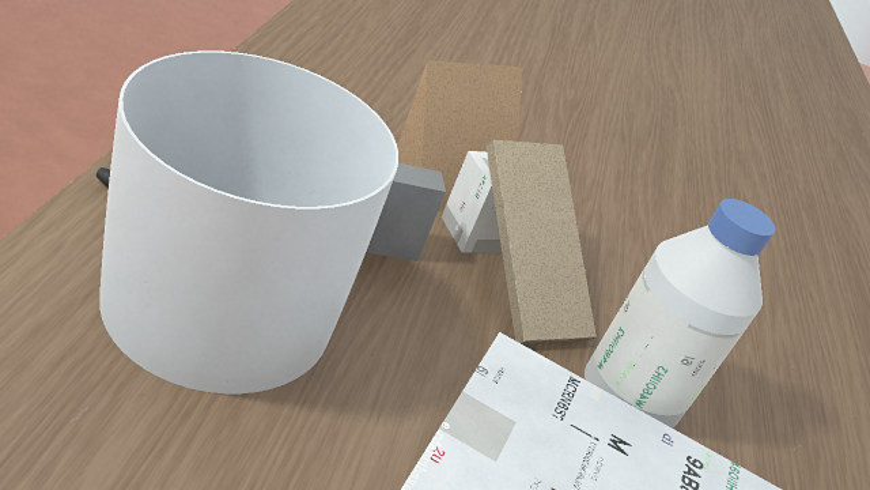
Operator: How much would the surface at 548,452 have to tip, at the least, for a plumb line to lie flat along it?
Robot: 90°.
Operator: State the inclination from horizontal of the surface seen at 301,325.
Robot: 88°.
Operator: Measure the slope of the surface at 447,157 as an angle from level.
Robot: 60°.
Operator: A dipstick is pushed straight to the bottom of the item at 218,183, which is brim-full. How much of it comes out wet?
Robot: 4 in.
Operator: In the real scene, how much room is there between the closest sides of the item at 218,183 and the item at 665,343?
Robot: 6 in.
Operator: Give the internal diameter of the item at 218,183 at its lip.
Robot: 5 in.
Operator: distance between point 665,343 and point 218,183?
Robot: 10 in.
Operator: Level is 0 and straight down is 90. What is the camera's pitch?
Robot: 34°.
